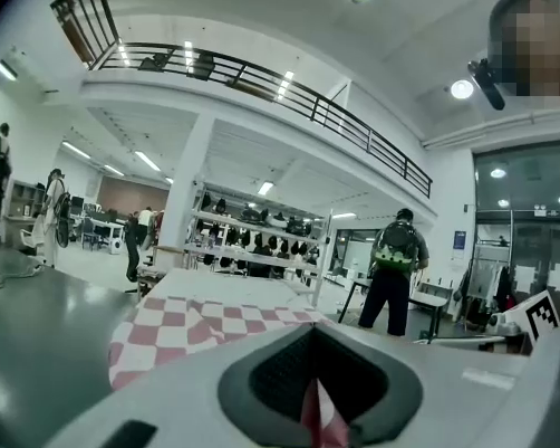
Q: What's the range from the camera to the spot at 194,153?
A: Around 189.8 cm.
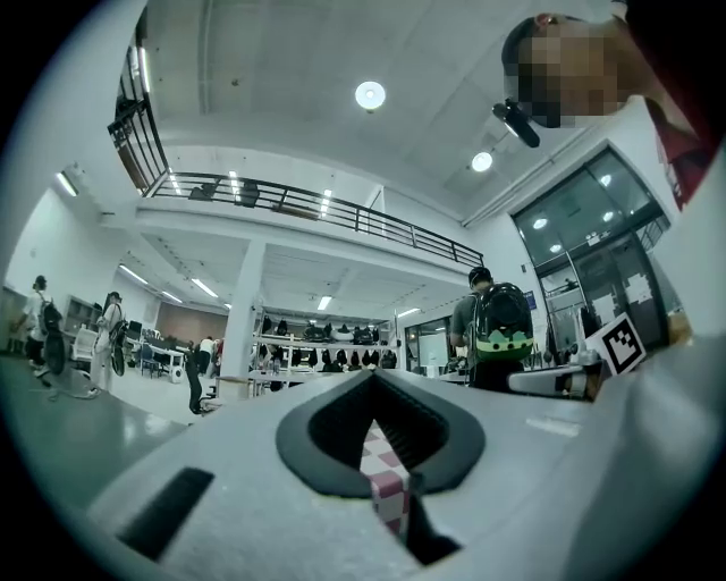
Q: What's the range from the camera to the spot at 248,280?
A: Around 178.1 cm.
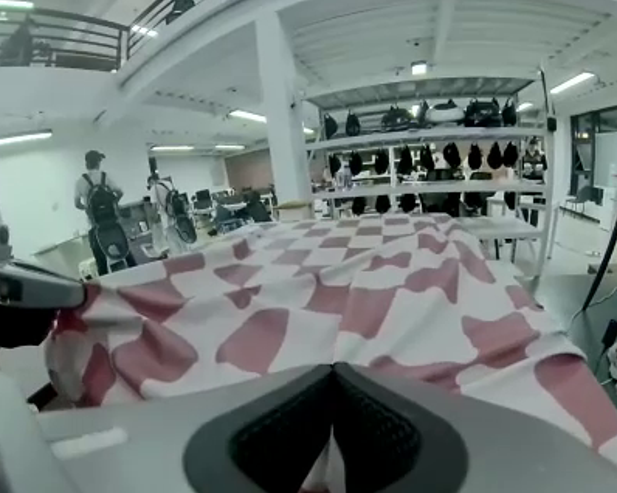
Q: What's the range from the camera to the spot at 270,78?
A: Around 170.0 cm.
